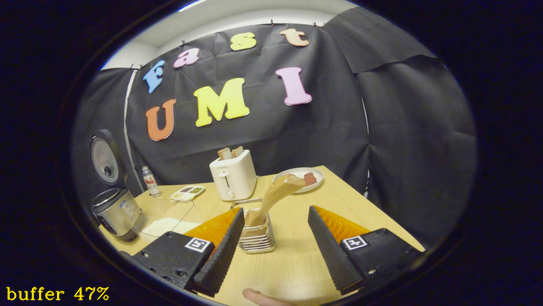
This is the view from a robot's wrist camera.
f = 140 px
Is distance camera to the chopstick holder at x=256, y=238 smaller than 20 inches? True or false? true
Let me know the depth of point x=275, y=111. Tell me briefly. 29.1 inches or so.
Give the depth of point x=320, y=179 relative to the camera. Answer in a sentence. The depth is 18.5 inches.
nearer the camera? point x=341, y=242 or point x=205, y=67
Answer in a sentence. That would be point x=341, y=242.
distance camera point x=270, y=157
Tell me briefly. Close to 30.8 inches.
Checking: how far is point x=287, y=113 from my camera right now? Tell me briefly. Roughly 29.0 inches from the viewpoint.
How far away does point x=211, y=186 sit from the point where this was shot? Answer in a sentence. The camera is 25.4 inches from point x=211, y=186.
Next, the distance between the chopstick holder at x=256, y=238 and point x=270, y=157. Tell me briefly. Close to 23.4 inches.
